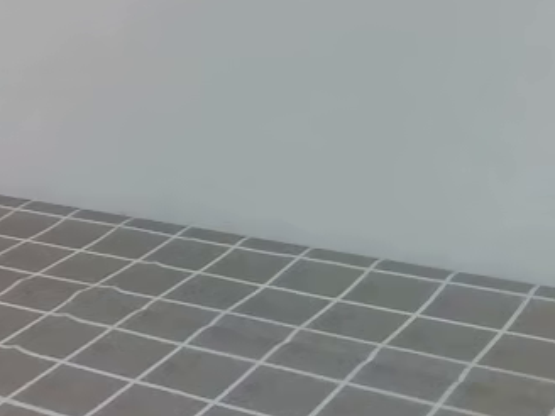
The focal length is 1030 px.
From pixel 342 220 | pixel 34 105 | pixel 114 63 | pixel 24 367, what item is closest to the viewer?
pixel 24 367

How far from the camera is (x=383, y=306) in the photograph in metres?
0.544

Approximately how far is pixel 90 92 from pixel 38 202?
10.8 cm

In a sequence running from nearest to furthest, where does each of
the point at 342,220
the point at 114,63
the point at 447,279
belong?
1. the point at 447,279
2. the point at 342,220
3. the point at 114,63

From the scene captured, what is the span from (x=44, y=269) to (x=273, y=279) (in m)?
0.147

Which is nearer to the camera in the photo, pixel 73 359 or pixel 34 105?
pixel 73 359

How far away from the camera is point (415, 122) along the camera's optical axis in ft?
1.863

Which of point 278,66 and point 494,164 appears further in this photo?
point 278,66

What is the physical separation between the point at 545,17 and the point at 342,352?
19.1cm

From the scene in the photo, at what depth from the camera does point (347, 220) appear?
61.5 cm

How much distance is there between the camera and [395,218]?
1.957ft

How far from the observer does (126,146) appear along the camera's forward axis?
0.693m

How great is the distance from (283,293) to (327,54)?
0.136 meters

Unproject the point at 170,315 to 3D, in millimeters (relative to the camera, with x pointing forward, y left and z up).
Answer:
(557, 58, -58)

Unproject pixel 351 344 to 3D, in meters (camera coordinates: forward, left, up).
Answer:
(0.509, -0.037, -0.068)

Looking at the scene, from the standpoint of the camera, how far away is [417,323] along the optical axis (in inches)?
20.60

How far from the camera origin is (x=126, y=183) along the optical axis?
70.5 cm

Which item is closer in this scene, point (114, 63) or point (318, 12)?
point (318, 12)

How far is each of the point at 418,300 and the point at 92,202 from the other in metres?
0.279

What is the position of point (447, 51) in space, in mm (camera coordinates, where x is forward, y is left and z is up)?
(542, -89, 81)

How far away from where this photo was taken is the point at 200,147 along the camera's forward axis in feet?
2.158

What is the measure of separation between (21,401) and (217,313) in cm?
11.8

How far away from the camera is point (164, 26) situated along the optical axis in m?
0.639
